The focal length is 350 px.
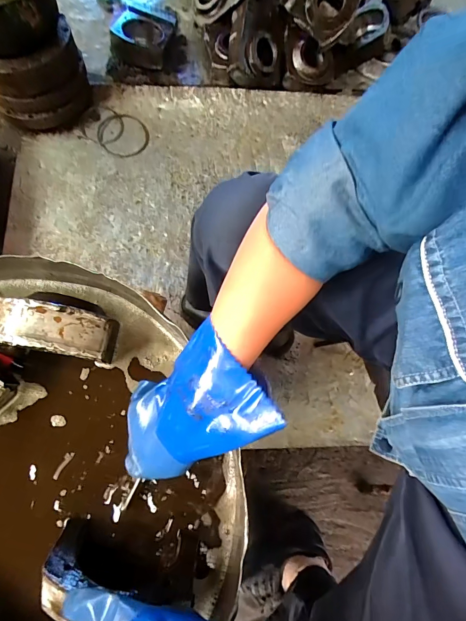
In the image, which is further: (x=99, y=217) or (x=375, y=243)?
(x=99, y=217)

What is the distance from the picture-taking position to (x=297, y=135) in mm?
1073

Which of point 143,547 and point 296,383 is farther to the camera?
point 296,383

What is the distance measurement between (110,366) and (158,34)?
1.10 meters

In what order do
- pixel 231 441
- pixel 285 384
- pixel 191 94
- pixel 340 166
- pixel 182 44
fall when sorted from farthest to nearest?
pixel 182 44 → pixel 191 94 → pixel 285 384 → pixel 231 441 → pixel 340 166

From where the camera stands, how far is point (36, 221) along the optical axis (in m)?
0.88

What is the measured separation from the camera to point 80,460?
0.44 m

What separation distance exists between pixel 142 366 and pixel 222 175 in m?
0.73

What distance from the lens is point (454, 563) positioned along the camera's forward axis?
1.152ft

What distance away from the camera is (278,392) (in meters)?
0.82

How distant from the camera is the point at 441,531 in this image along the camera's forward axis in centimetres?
37.8

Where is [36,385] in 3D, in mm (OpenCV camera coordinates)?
(-271, 105, 459)

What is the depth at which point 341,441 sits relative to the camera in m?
0.80

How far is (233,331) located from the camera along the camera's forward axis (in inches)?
12.39

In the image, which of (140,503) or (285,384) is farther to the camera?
(285,384)

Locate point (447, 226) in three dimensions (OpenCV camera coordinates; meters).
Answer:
(0.125, -0.048, 0.217)

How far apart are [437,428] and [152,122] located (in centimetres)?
106.6

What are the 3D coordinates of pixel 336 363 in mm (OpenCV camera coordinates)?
(247, 133, 862)

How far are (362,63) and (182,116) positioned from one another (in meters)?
0.70

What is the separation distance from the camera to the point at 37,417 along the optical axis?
447 mm

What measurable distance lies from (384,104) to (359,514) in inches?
32.01

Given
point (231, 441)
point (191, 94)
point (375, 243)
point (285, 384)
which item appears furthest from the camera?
point (191, 94)

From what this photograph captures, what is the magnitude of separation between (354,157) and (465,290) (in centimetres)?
11.7
